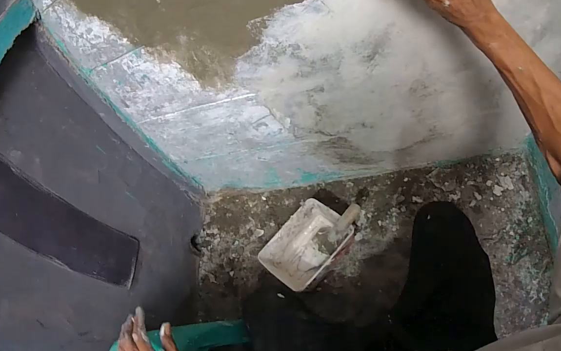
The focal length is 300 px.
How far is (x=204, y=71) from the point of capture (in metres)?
0.59

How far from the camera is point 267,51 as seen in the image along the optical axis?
0.54 meters

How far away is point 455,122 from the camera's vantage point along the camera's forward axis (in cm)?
67.7

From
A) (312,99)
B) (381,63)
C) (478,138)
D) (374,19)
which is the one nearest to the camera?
(374,19)

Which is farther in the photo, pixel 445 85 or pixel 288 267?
pixel 288 267

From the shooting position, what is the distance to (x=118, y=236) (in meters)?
0.71

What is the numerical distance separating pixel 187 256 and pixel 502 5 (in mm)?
1121

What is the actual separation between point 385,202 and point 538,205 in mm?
517

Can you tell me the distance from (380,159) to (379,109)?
23.9cm

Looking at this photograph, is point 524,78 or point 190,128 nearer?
point 524,78

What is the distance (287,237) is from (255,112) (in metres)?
0.39

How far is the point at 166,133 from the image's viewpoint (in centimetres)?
79.7

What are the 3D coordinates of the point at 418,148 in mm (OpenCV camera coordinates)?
(395, -73, 800)

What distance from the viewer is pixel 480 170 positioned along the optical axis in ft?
2.67

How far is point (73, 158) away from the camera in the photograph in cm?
60.9

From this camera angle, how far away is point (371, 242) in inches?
34.27

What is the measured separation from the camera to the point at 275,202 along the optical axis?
1.04 m

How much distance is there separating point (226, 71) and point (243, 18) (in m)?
0.14

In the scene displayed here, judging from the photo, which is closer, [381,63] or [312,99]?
[381,63]

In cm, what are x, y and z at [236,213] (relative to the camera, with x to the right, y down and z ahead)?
(-16.2, 13.8, 108.3)

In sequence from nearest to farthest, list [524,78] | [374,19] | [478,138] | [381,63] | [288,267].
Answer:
[524,78], [374,19], [381,63], [478,138], [288,267]

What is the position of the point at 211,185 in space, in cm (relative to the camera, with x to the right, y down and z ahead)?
(-24.6, 3.8, 105.6)

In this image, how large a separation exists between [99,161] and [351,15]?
0.69m
